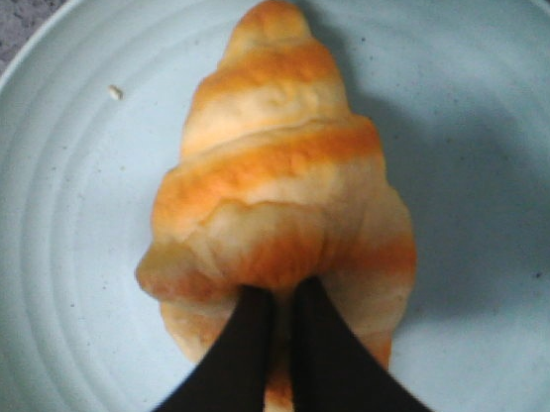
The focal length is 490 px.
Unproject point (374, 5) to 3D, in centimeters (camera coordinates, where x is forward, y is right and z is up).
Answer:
(13.7, 2.8, 5.7)

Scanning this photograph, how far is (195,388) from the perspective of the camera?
0.072m

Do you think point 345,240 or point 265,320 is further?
point 345,240

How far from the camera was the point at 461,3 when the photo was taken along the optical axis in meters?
0.129

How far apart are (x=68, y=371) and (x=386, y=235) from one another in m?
0.114

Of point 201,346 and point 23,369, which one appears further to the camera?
point 23,369

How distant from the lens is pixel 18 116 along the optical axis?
13.7cm

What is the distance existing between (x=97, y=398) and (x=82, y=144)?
8.5 cm

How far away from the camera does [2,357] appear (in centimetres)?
15.4

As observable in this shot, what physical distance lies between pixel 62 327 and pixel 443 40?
0.149 metres

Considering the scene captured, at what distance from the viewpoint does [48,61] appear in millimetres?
133

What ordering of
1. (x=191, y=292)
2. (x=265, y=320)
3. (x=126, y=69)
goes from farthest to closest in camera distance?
1. (x=126, y=69)
2. (x=191, y=292)
3. (x=265, y=320)

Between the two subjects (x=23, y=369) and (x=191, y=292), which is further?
(x=23, y=369)

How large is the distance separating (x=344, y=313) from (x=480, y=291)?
0.055m

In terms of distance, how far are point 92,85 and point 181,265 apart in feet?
0.206

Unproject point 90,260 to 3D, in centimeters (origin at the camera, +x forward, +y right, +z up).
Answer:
(16.1, -6.0, -1.8)

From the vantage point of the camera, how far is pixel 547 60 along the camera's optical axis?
12.9 centimetres

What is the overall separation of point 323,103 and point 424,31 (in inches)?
1.57

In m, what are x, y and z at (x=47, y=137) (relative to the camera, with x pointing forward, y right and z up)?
(0.146, -0.068, 0.021)

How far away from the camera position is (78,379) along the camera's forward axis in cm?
16.6

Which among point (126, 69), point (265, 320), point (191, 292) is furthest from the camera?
point (126, 69)

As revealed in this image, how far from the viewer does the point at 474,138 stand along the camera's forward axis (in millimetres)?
148

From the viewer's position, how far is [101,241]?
0.526ft
